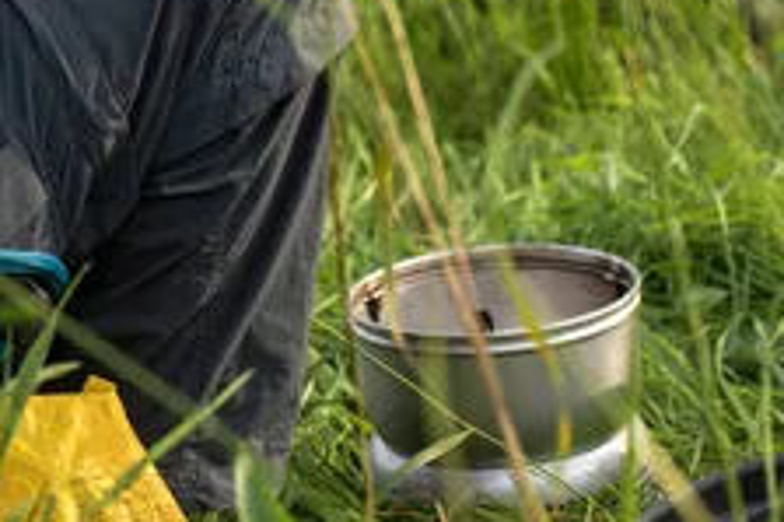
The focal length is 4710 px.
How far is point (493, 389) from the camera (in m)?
3.482
